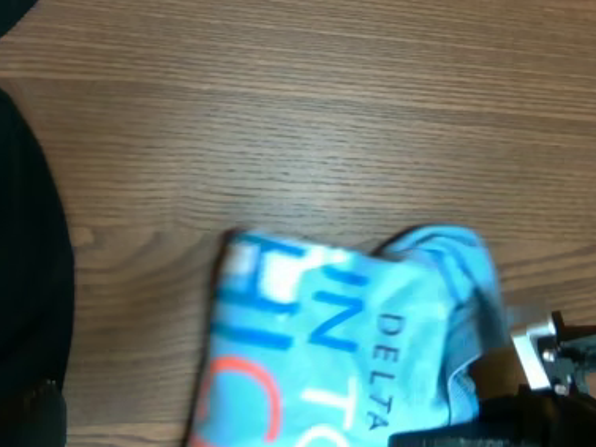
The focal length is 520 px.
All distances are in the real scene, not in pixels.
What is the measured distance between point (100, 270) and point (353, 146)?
180 millimetres

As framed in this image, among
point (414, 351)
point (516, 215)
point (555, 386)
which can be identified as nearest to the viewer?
point (555, 386)

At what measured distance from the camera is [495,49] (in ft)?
1.198

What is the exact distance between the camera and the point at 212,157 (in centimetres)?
32.7

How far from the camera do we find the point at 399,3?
13.70 inches

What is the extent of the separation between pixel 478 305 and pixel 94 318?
24.8cm

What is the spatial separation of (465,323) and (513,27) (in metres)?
0.215

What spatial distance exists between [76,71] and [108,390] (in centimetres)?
19.5

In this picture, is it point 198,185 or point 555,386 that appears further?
point 198,185

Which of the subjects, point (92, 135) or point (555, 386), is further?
point (92, 135)

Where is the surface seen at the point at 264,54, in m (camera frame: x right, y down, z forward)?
(-0.021, -0.108, 0.331)

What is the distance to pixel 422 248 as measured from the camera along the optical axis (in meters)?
0.345

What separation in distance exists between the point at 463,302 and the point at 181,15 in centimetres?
26.0

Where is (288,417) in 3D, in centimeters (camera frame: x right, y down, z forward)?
(-0.6, 12.4, 32.7)

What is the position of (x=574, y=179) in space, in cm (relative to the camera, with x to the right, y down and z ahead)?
(21.2, -3.4, 38.5)

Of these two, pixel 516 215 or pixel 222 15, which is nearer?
pixel 222 15

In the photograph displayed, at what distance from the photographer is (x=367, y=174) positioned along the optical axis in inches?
13.75

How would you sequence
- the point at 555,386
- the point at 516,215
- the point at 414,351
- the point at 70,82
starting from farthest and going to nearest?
the point at 516,215
the point at 414,351
the point at 70,82
the point at 555,386

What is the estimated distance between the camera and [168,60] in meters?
0.319

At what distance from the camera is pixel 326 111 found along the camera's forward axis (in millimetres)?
341

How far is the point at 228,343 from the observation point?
12.68 inches

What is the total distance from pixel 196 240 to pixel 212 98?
9.0 cm

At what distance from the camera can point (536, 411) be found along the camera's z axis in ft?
0.981
